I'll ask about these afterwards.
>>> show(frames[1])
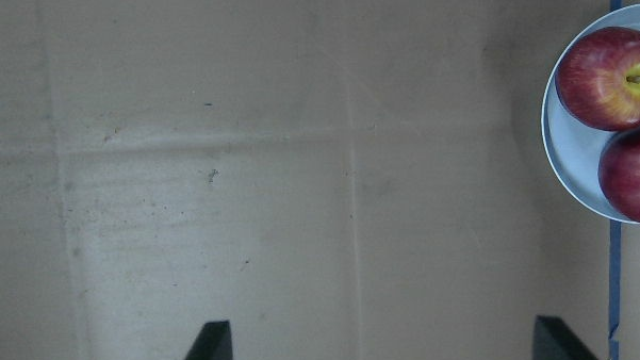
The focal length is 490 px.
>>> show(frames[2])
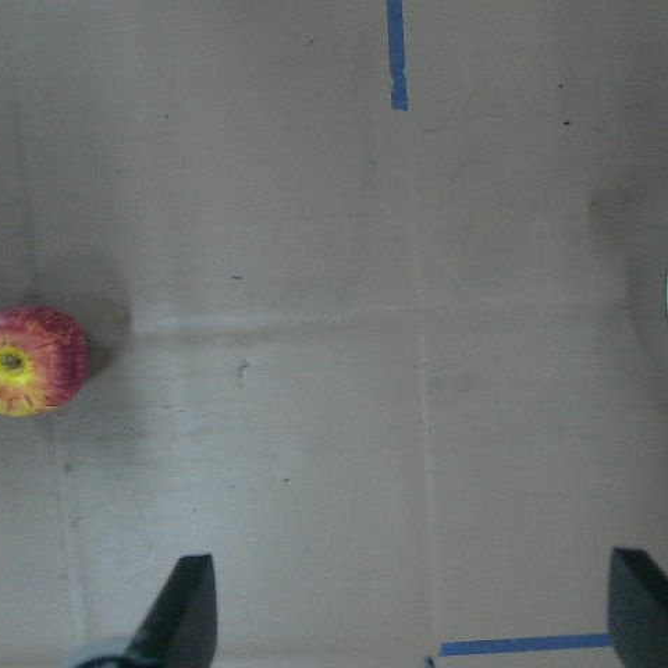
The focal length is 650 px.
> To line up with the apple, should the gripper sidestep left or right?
left
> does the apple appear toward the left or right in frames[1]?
right
